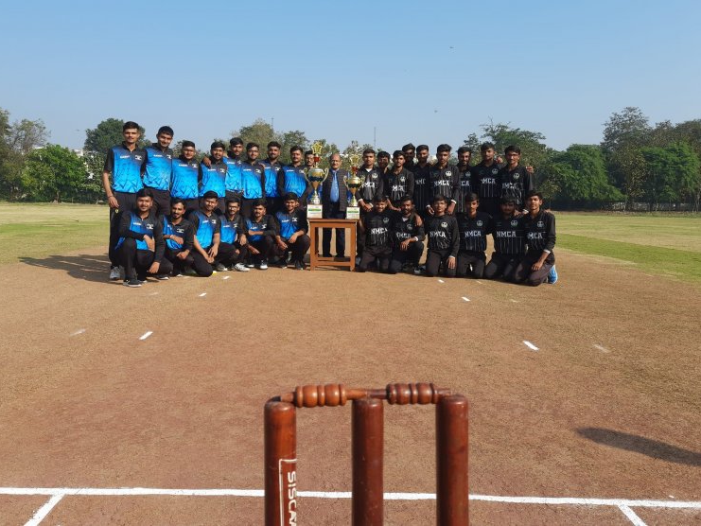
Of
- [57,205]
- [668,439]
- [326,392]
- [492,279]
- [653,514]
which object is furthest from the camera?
[57,205]

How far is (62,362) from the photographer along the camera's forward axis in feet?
16.2

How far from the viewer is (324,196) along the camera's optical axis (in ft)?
38.8

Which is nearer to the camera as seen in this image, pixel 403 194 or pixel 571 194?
pixel 403 194

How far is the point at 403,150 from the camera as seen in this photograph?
1115 centimetres

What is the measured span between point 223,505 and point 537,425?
7.26ft

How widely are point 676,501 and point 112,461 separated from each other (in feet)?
10.3

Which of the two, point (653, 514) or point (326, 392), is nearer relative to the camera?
point (326, 392)

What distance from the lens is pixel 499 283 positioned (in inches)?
388

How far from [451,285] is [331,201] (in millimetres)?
3619

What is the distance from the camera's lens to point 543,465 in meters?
3.14

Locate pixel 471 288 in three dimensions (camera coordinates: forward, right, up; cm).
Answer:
(926, 212, -44)

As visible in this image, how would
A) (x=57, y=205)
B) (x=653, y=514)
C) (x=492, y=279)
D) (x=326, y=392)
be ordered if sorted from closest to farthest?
(x=326, y=392) < (x=653, y=514) < (x=492, y=279) < (x=57, y=205)

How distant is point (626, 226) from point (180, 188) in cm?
3142

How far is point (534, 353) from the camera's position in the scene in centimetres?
542

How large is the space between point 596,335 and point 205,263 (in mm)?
6727

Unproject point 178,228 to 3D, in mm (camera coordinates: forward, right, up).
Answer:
(9710, -3167, 636)

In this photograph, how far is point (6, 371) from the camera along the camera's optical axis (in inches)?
185

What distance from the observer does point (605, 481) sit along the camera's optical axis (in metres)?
2.99

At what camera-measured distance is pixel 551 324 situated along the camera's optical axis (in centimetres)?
663

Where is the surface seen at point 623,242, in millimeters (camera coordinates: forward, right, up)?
(20325, 10500, 783)

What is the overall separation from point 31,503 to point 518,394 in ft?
11.1
